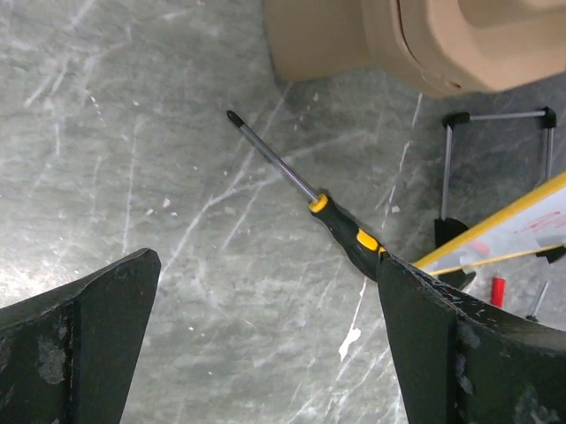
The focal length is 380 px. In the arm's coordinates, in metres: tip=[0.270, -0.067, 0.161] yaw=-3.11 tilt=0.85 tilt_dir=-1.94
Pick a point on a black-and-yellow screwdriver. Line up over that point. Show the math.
Black-and-yellow screwdriver: pixel (362, 247)
Going straight down, the gripper lands at: (194, 213)
Offset right in the image ≈ 0.132 m
Offset up in the image ≈ -0.031 m
Image right, in the arm's axes = (cos(yaw), sin(yaw)) = (cos(-3.11), sin(-3.11)) = (-1.000, -0.032)
Image up, in the arm's axes = (-sin(yaw), cos(yaw)) = (0.032, -1.000)
Move = offset right · image right + offset up · image up = 0.132 · (-1.000, -0.032) + (-0.031) · (0.032, -1.000) = (-0.133, 0.027) m
Target = tip + move = (0.270, -0.067) + (-0.133, 0.027) = (0.137, -0.040) m
Length of the move = √((-0.133)² + 0.027²) = 0.136 m
Lined up already (within 0.02 m)? 0.136 ≥ 0.02, so no
